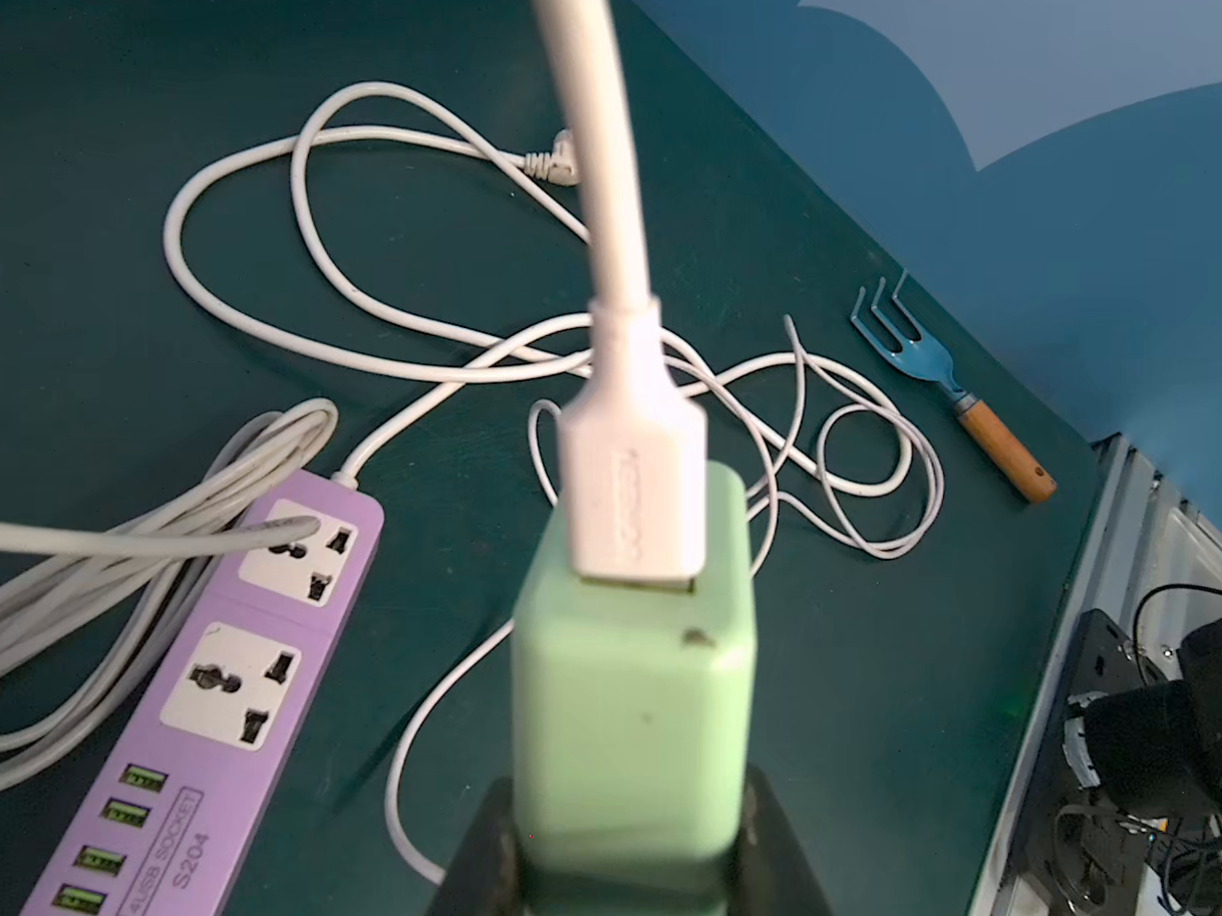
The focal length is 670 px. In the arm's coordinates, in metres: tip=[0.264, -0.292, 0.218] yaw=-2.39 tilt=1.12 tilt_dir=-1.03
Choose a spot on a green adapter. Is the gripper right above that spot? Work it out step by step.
Green adapter: at (633, 661)
Spot straight below the gripper: (617, 786)
Offset right in the picture ≈ -0.013 m (measured in the arm's xy plane; from this camera angle, the point appears right of the landing spot)
Offset up in the picture ≈ 0.007 m
Picture right, in the arm's axes = (cos(yaw), sin(yaw)) = (cos(-2.39), sin(-2.39)) = (-0.731, -0.683)
Picture up, in the arm's axes = (-sin(yaw), cos(yaw)) = (0.683, -0.731)
Move = offset right · picture right + offset up · picture up = -0.013 · (-0.731, -0.683) + 0.007 · (0.683, -0.731) = (0.014, 0.004) m
New position = tip + move = (0.264, -0.292) + (0.014, 0.004) = (0.278, -0.288) m
Length of the move = √(0.014² + 0.004²) = 0.015 m
Lined up (within 0.02 m)? 0.015 < 0.02, so yes
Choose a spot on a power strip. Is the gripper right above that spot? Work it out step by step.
Power strip: at (138, 879)
Spot straight below the gripper: (617, 786)
Offset right in the picture ≈ -0.082 m
Offset up in the picture ≈ -0.006 m
Picture right, in the arm's axes = (cos(yaw), sin(yaw)) = (cos(-2.39), sin(-2.39)) = (-0.731, -0.683)
Picture up, in the arm's axes = (-sin(yaw), cos(yaw)) = (0.683, -0.731)
Move = offset right · picture right + offset up · picture up = -0.082 · (-0.731, -0.683) + (-0.006) · (0.683, -0.731) = (0.056, 0.060) m
New position = tip + move = (0.264, -0.292) + (0.056, 0.060) = (0.320, -0.232) m
Length of the move = √(0.056² + 0.060²) = 0.082 m
Lined up (within 0.02 m)? 0.082 ≥ 0.02, so no
